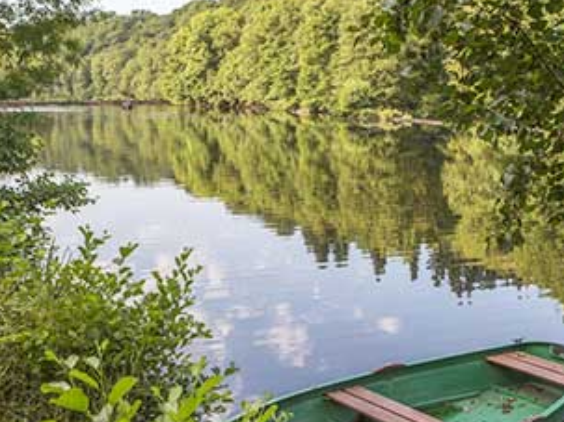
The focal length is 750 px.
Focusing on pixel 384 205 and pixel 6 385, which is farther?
pixel 384 205

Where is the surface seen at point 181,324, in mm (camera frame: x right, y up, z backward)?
(-779, -888, -6005)

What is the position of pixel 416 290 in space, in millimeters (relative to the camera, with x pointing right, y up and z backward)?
(2932, -1744, -16202)

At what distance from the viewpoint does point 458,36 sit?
2.81 meters

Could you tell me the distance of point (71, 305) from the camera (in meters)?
5.63

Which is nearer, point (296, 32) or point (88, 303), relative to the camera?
point (88, 303)

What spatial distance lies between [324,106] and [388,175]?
3911 cm

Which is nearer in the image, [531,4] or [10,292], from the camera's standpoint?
[531,4]

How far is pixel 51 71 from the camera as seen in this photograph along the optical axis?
42.7 feet

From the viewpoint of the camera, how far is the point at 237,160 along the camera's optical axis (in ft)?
129

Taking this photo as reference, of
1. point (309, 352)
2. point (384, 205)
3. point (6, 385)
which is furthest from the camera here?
point (384, 205)

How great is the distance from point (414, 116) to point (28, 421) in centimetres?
5522

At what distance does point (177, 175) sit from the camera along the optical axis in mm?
35385

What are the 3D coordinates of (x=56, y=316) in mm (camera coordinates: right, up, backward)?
(-1612, -760, -5590)

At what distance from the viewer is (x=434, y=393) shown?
9950 mm

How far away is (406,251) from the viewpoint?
63.8 ft

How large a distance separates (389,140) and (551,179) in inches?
1680

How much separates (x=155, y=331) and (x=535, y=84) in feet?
12.7

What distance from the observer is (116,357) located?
544 centimetres

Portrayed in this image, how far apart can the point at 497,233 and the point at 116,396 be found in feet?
7.51

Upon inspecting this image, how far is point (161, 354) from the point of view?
19.9ft

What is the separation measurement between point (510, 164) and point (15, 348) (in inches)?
154

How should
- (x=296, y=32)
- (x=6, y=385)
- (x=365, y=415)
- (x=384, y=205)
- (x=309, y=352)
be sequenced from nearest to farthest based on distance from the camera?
(x=6, y=385) < (x=365, y=415) < (x=309, y=352) < (x=384, y=205) < (x=296, y=32)
